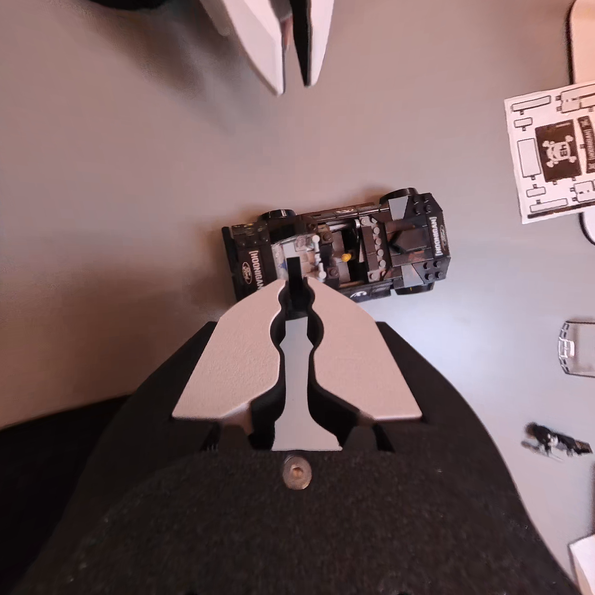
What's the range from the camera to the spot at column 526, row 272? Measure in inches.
8.7 in

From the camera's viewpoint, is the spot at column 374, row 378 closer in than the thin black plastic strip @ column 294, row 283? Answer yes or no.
Yes

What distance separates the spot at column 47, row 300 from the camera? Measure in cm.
18.3 cm

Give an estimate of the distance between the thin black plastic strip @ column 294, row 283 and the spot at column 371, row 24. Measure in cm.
22.9 cm

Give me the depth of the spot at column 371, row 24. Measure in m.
0.202 m

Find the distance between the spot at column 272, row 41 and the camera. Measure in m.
0.117 m

